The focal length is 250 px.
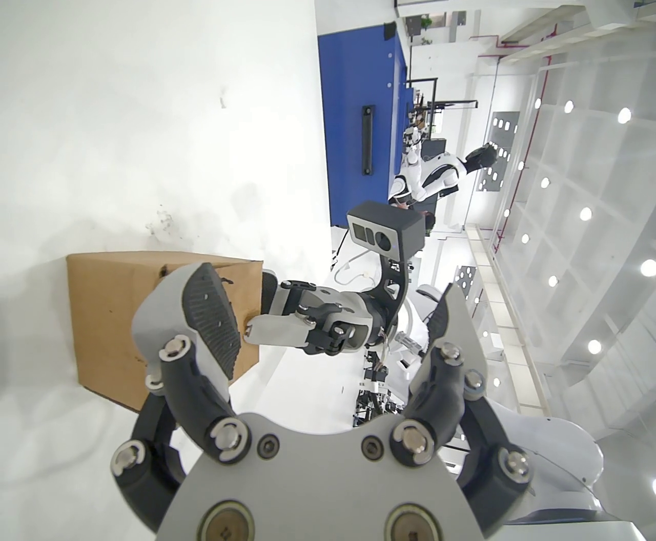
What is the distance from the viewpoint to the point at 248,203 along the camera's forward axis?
0.941 ft

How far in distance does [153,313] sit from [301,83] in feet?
1.41

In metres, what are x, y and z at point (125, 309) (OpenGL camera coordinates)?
(-0.098, -0.016, -0.120)

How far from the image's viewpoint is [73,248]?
0.13 metres

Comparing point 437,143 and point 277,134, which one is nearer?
point 277,134

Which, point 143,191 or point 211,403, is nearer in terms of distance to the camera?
point 211,403

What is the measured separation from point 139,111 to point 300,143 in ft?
0.90

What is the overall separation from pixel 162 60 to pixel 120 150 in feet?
0.26

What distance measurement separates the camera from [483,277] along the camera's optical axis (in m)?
6.56

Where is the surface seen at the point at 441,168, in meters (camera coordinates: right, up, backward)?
(1.012, 0.902, -2.005)

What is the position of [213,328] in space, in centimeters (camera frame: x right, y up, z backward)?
(-4.3, -2.1, -9.8)

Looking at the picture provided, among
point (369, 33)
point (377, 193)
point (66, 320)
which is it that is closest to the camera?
point (66, 320)

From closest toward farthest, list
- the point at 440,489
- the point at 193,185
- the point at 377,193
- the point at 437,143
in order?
the point at 440,489 → the point at 193,185 → the point at 377,193 → the point at 437,143

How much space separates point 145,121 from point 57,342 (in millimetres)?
152

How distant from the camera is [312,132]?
0.43 meters

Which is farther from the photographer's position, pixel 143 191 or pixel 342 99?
pixel 342 99

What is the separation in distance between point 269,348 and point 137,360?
0.860 feet

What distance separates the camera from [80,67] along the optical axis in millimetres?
121

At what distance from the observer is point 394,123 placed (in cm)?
60.0

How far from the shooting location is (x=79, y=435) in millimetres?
141

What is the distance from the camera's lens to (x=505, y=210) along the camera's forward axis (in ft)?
20.91

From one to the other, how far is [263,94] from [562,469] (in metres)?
0.68

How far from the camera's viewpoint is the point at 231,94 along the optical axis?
23.9 cm
